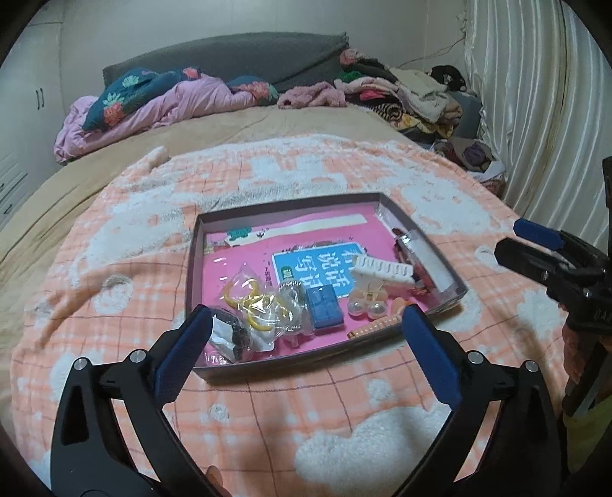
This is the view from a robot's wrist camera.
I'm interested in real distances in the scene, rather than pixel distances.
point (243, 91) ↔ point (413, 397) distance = 1531 millimeters.
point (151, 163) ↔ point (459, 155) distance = 1617 millimeters.
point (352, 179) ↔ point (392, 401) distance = 432 millimeters.
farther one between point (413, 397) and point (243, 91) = Point (243, 91).
